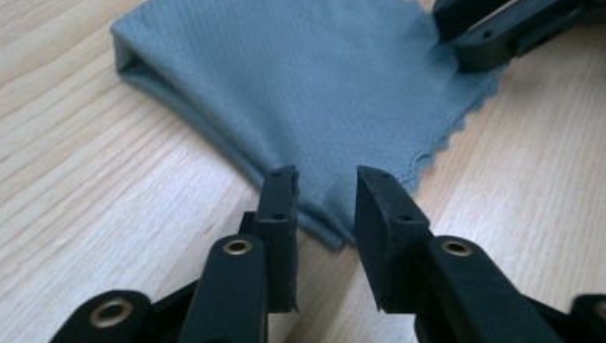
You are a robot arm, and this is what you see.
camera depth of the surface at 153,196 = 111 millimetres
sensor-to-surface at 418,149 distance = 129 millimetres
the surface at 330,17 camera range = 155 millimetres
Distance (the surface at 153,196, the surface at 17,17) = 106 millimetres
